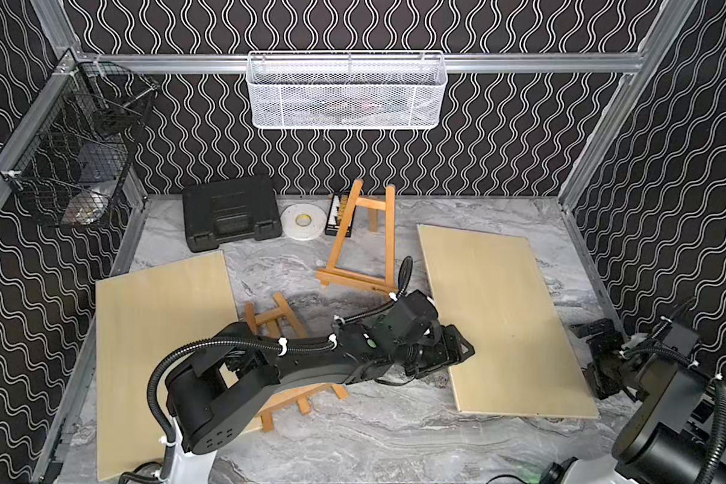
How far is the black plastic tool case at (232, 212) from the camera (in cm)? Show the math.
Real span ≈ 23.1 cm
Edges: (186, 220), (277, 203)
Apparent span = √((277 − 186)² + (220 − 203)²) = 93 px
Focal length ≈ 450 px
Distance from the camera = focal length × real span / apparent span = 450 × 23.1 / 93 = 111.8 cm
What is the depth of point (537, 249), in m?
1.130
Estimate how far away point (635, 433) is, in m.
0.473
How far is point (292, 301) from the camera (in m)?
1.027
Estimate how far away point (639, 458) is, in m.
0.459
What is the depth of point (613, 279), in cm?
107.6
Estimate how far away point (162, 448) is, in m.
0.544
